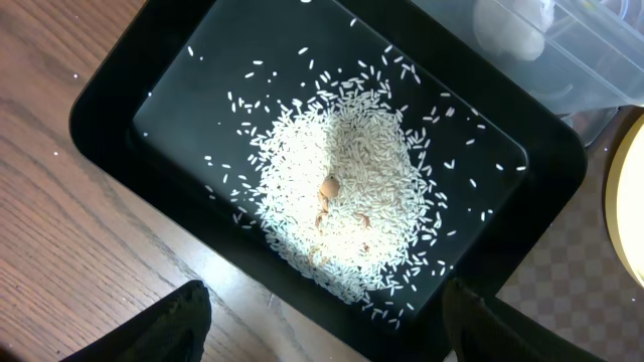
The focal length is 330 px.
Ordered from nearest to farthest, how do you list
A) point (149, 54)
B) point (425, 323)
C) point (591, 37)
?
point (591, 37), point (149, 54), point (425, 323)

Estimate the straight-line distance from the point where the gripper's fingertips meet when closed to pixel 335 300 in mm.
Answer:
148

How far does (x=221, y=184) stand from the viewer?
9.05 inches

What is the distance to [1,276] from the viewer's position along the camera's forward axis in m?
0.23

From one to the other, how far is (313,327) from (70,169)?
20.9 cm

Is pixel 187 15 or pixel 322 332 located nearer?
pixel 187 15

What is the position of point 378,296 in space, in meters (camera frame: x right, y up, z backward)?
(0.039, -0.083, -0.238)

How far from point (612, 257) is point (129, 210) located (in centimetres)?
35.5

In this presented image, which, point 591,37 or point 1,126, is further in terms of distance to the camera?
point 1,126

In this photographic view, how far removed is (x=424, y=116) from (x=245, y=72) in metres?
0.13

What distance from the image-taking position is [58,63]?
0.23m

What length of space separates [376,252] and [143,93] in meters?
0.20

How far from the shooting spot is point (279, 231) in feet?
0.76

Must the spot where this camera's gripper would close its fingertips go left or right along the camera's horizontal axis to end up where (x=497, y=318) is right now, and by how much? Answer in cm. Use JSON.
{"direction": "right", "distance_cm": 3.8}

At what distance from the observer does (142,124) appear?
0.745 ft

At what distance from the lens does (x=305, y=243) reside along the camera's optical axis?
0.761 feet

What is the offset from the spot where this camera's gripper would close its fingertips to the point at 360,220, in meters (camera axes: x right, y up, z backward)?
(0.026, 0.007, -0.130)

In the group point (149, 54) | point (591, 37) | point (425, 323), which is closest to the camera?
point (591, 37)

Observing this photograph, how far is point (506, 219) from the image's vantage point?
22.9 centimetres

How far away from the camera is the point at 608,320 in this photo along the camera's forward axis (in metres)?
0.24

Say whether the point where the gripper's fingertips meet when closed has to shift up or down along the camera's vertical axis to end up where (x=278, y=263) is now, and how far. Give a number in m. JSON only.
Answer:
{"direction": "down", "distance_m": 0.024}

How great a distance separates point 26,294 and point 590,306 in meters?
0.41

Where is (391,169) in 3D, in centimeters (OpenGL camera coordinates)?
(4.7, 0.9, -22.8)

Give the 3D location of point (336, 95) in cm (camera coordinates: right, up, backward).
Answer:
(0.8, 6.0, -22.7)

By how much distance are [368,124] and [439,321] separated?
14.4cm

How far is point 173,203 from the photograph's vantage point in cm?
20.9

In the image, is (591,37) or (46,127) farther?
(46,127)
